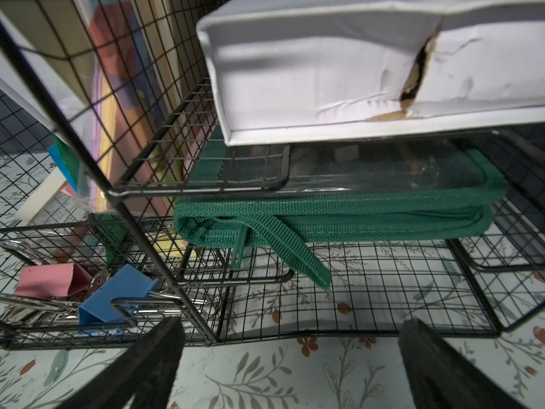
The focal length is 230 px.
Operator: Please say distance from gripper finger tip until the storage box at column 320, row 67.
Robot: 3.8 inches
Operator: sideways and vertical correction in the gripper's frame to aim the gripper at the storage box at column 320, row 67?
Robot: 0.3 inches to the right and 3.5 inches up
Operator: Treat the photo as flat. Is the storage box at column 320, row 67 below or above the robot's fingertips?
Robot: above
